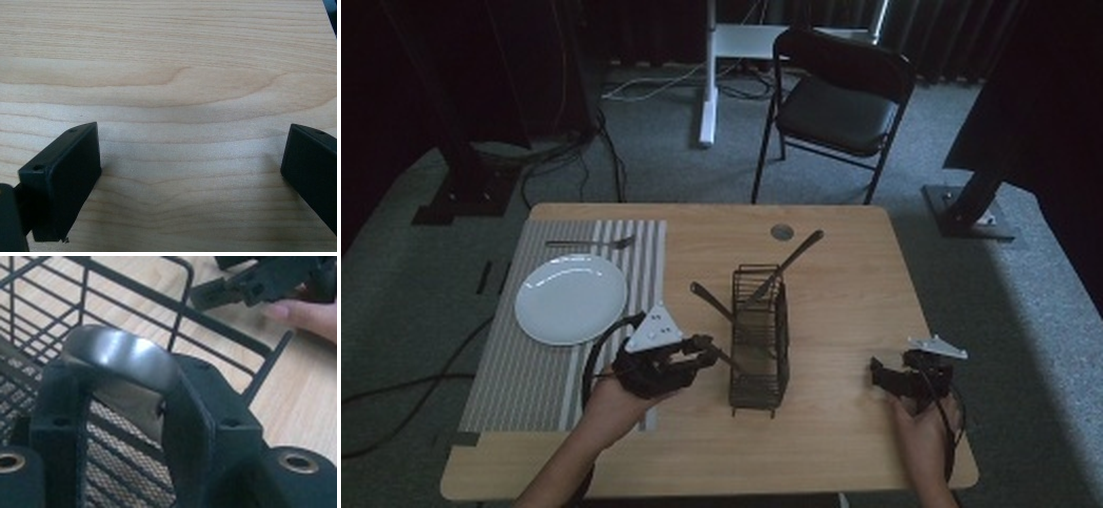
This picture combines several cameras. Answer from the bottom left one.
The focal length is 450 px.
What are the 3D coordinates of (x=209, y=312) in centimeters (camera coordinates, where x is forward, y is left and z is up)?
(43.8, -3.7, 6.5)

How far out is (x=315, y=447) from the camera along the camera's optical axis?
351mm

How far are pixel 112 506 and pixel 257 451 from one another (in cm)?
21.7

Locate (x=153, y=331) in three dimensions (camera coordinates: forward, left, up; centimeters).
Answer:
(40.4, 1.4, 4.5)

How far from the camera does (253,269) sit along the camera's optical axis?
379mm

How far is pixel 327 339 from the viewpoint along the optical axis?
438 mm

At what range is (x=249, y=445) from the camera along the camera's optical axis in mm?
79

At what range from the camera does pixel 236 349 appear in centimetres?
40.7

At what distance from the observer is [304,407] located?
0.376 meters

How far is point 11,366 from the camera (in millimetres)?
177

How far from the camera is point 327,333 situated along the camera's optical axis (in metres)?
0.402

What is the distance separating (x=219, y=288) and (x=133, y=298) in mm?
82

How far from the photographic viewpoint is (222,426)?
7.8 cm

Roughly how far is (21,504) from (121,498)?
231 millimetres

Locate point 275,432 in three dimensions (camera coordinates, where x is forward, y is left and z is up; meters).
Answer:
(0.352, -0.077, -0.037)
